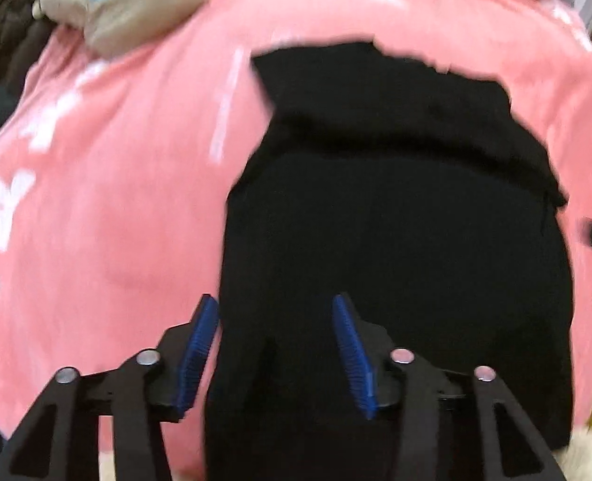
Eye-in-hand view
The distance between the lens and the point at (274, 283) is 19.9 cm.
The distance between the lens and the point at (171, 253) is 21.7 cm.
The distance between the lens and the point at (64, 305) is 20.4 cm.
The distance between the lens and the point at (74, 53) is 37.8 cm.
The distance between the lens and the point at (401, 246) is 21.2 cm.
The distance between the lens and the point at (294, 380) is 18.0 cm.
